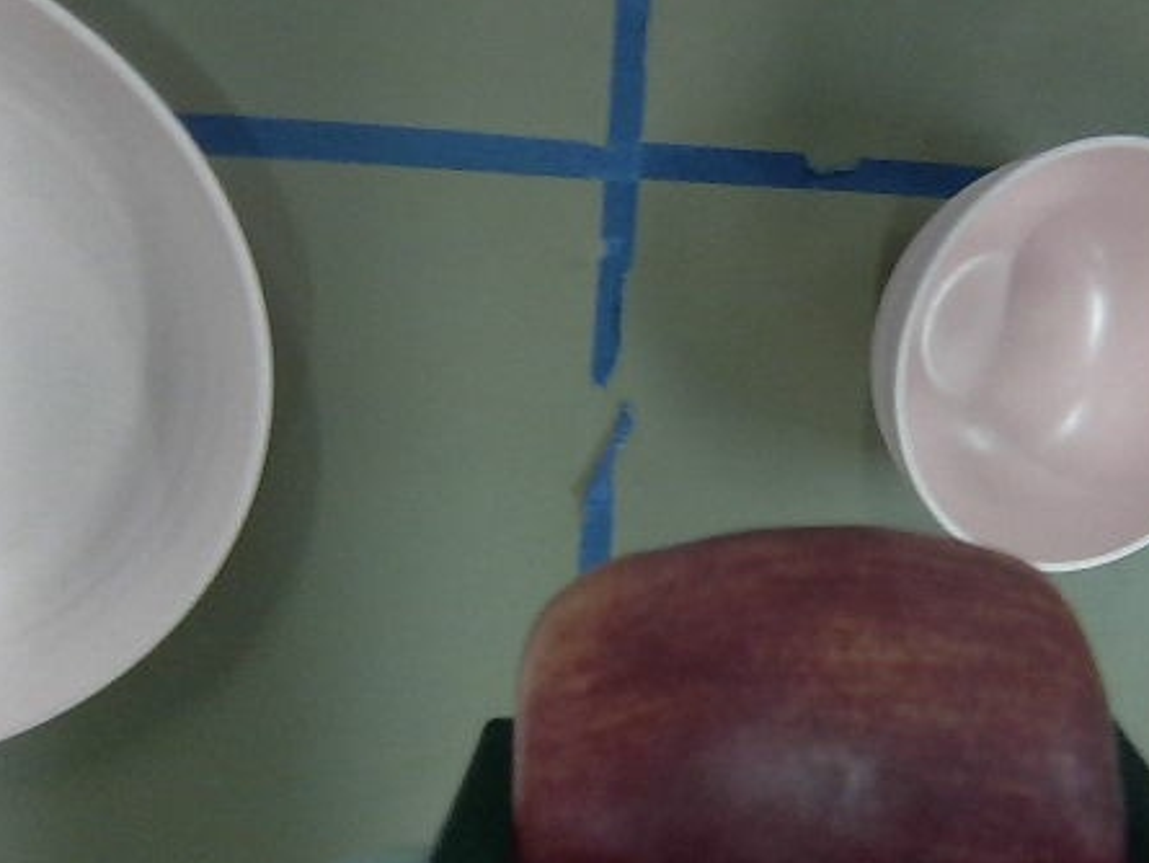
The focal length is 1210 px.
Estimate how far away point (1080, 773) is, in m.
0.120
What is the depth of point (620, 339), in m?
0.341
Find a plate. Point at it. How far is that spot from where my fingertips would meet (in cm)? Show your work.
Where the fingertips would meet: at (797, 780), depth ≈ 15.9 cm
Plate: at (65, 334), depth ≈ 29.5 cm
Ahead = object depth − fingertip depth = 29.5 − 15.9 = 13.6 cm
Right of the fingertips ≈ -16.9 cm
Down from the fingertips ≈ -7.6 cm
Straight-line distance = √(ahead² + right² + down²) = √(13.6² + (-16.9)² + (-7.6)²) = 23.0 cm
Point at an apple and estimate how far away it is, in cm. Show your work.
Location: (819, 812)
Edge pixels: (515, 819), (1121, 819)
Apparent size = 1121 − 515 = 606 px
Physical size ≈ 6.1 cm
Distance from the camera = focal length × physical size ÷ apparent size = 1210 × 6.1 ÷ 606 = 12.2 cm
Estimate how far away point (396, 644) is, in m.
0.346
